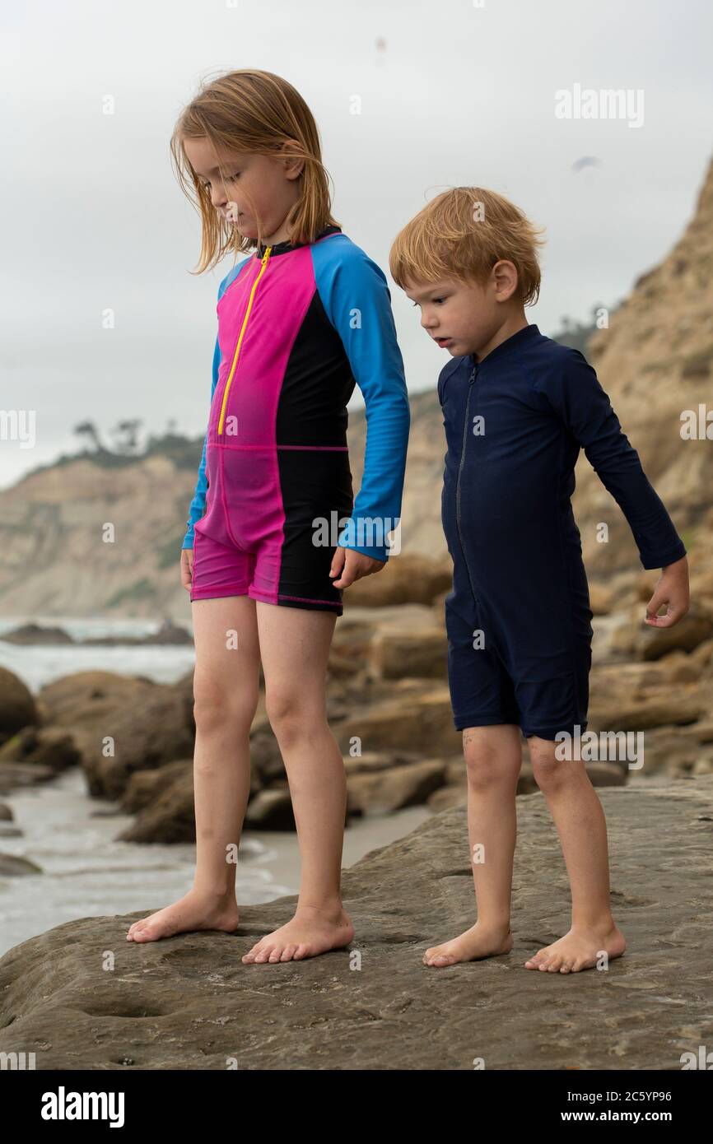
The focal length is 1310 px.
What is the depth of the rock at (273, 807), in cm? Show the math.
Edge pixels: (244, 819), (294, 819)
Actual span ≈ 29.1 cm
Span in the image = 294 − 244 = 50 px
Distance from the camera = focal length × actual span / span in the image = 1310 × 29.1 / 50 = 762.4 cm
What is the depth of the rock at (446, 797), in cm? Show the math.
Edge pixels: (427, 804), (466, 792)
Actual span ≈ 24.6 cm
Span in the image = √((466 − 427)² + (804 − 792)²) = 41 px
Distance from the camera = focal length × actual span / span in the image = 1310 × 24.6 / 41 = 786.0 cm
